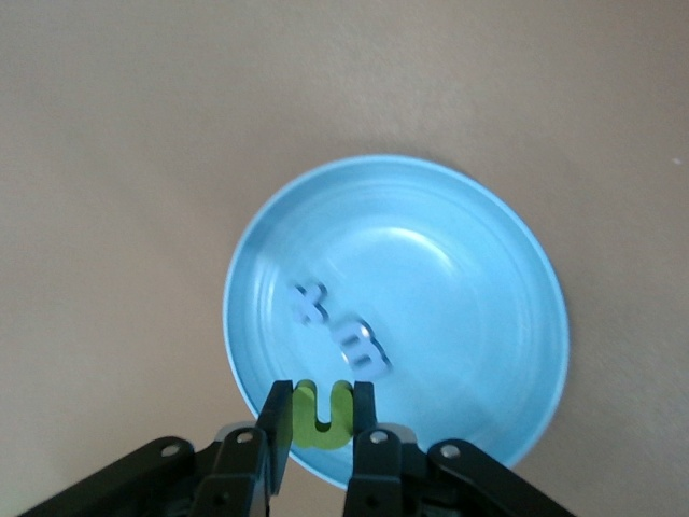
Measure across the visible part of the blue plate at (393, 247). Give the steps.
Actual size ≈ 19.3 cm
Edges: (231, 265), (567, 334)
Apparent size = √((567 - 231)² + (334 - 265)²) = 343 px
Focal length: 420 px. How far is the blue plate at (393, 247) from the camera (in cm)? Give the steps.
Distance = focal length · actual size / apparent size = 420 · 19.3 / 343 = 23.6 cm
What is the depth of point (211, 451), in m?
0.12
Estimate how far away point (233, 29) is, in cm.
27.2
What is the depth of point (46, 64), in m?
0.32
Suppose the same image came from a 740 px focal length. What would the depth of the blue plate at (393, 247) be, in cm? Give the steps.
Distance = focal length · actual size / apparent size = 740 · 19.3 / 343 = 41.6 cm
